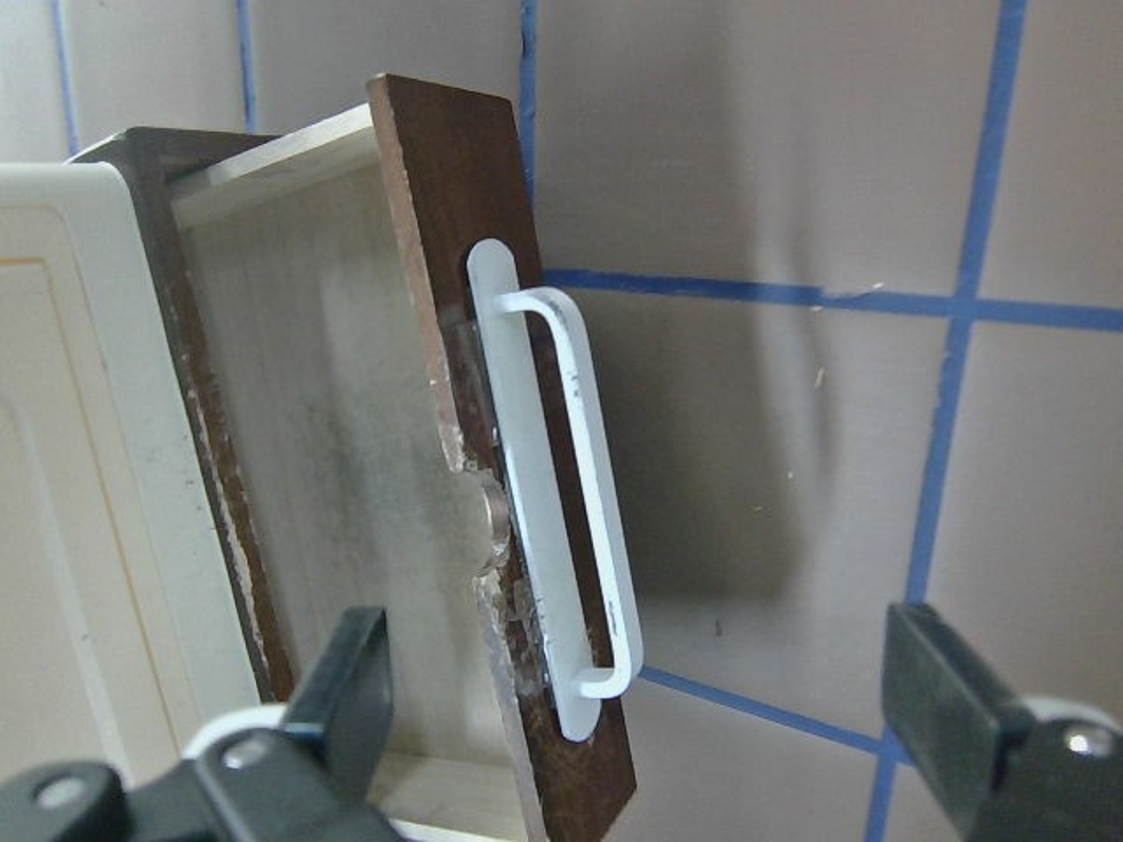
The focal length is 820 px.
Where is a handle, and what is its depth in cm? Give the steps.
Location: (493, 276)
Opposite edges: (525, 290), (603, 696)
Apparent span = sqrt((603 - 525)**2 + (696 - 290)**2) = 413 px
True span ~ 16.0 cm
Depth = focal length * true span / apparent span = 820 * 16.0 / 413 = 31.8 cm
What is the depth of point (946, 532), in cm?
39.2
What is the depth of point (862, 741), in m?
0.440
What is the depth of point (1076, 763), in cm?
9.4
